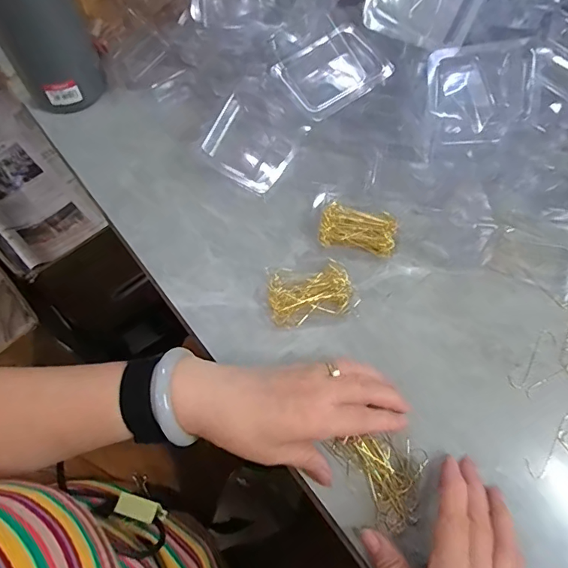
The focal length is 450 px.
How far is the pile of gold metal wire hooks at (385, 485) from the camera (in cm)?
34.7
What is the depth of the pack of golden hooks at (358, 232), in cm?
42.3
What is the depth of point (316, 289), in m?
0.389
